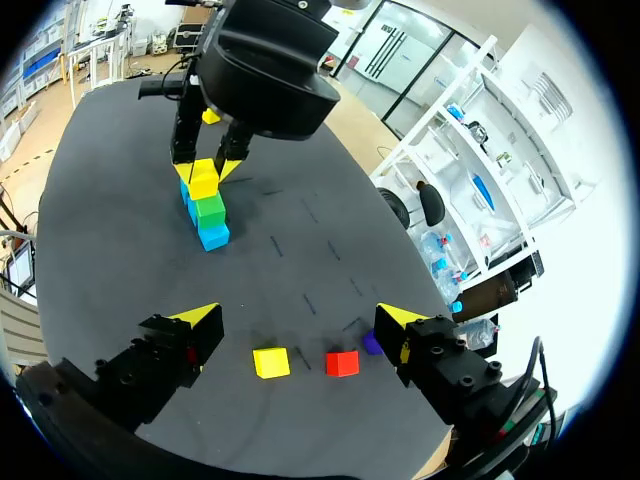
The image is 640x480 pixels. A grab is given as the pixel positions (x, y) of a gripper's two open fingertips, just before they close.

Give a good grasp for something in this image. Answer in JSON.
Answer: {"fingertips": [[245, 364], [289, 358]]}

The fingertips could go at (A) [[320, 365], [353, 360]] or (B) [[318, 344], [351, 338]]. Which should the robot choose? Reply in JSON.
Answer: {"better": "A", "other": "slips"}

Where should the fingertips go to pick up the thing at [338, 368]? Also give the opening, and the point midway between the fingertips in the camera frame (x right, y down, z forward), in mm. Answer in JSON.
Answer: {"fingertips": [[326, 337], [345, 387]], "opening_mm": 76, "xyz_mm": [37, 165, 230]}

